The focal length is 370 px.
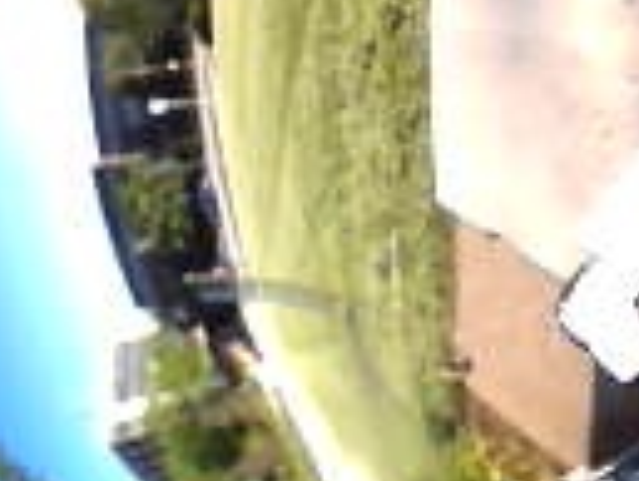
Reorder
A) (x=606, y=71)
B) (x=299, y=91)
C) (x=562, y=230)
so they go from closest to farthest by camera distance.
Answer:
1. (x=606, y=71)
2. (x=562, y=230)
3. (x=299, y=91)

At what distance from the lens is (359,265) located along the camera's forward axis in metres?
2.82

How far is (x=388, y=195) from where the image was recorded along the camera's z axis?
6.475 ft

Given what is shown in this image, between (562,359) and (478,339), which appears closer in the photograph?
(562,359)

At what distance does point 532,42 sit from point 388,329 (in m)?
2.55

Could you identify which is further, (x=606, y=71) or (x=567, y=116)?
(x=567, y=116)

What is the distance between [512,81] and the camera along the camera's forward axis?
34.8 cm

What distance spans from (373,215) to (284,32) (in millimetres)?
1794

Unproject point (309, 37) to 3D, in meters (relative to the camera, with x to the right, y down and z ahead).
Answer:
(-0.151, -1.343, 2.430)

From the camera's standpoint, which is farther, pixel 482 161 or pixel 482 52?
pixel 482 161

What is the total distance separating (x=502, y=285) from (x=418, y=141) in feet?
2.23

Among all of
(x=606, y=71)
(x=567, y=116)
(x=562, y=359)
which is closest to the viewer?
(x=606, y=71)

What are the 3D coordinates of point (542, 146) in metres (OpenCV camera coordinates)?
(0.232, -0.091, 0.345)

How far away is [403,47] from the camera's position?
4.547 ft

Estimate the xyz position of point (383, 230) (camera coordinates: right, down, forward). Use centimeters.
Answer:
(35.6, -5.1, 219.3)

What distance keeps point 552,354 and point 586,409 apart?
26.5cm

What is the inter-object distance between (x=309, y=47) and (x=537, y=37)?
2.47m

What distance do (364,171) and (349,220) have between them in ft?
1.93

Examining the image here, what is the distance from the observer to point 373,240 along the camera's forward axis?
239.0 centimetres

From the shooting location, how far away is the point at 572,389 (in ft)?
4.03

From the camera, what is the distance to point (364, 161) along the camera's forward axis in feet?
6.98

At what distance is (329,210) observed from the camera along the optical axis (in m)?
3.08

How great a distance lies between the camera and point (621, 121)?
9.49 inches
